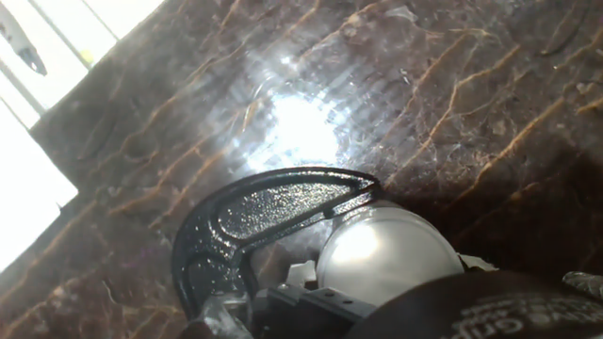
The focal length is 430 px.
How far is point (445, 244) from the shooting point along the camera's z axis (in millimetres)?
197

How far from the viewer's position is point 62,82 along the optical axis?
0.279 m

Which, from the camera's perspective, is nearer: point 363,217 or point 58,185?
point 363,217

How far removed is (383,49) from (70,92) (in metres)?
0.203

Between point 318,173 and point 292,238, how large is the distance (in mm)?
47

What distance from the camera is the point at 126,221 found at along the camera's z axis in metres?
0.276

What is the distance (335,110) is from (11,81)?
0.214m

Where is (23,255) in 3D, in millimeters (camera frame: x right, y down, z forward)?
(-187, 55, 282)

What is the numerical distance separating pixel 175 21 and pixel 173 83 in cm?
3.9

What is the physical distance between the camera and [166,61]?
273mm

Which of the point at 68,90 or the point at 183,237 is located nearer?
the point at 183,237

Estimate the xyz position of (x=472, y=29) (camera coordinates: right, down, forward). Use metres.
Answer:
(0.099, -0.086, 0.258)

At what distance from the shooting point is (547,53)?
256mm

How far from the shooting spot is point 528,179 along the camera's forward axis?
25.8cm

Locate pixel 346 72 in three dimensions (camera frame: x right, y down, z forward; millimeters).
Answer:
(24, -62, 265)

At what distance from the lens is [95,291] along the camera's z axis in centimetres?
27.9

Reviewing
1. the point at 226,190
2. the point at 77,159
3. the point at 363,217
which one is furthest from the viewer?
the point at 77,159

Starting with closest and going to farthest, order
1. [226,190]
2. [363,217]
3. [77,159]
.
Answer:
[363,217]
[226,190]
[77,159]

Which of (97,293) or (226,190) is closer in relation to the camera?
(226,190)

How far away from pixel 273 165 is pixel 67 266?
151 mm

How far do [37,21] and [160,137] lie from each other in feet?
0.373

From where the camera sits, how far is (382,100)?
26.3 centimetres

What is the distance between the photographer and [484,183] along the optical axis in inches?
10.23
